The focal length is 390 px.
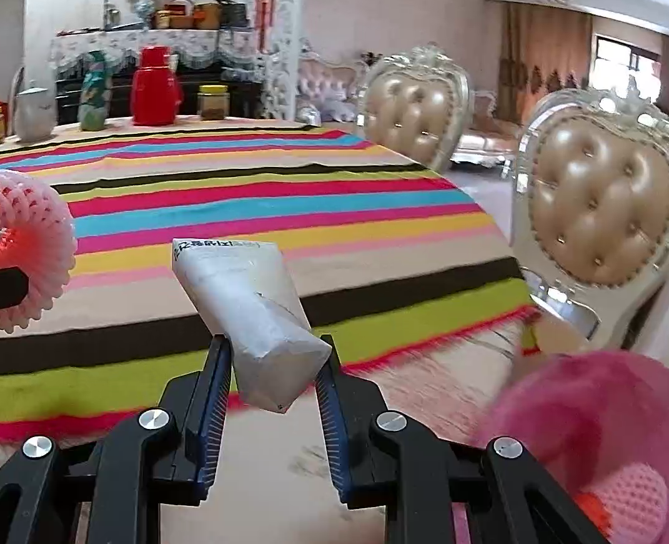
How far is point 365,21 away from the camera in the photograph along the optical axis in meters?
3.448

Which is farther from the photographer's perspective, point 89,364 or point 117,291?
point 117,291

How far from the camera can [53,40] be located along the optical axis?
1709mm

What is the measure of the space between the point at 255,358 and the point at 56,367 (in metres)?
0.197

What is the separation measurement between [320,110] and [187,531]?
3325 millimetres

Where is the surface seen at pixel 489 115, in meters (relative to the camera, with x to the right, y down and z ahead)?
(2.297, -2.165, 4.905)

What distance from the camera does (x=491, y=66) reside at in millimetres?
4884

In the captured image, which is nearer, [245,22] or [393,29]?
[245,22]

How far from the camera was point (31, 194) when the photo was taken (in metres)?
0.128

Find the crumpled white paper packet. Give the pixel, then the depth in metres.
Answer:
[250,315], 0.105 metres

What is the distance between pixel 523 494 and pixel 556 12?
19.694 feet

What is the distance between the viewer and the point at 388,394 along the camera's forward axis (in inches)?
9.43

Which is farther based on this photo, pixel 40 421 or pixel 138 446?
pixel 40 421

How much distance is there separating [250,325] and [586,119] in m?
1.045

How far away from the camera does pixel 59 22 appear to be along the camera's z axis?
1.826m

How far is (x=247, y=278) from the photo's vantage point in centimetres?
12.1

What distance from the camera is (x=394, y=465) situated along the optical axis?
7.2 centimetres

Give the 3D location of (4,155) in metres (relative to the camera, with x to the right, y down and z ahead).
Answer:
(-0.763, -0.273, 0.627)
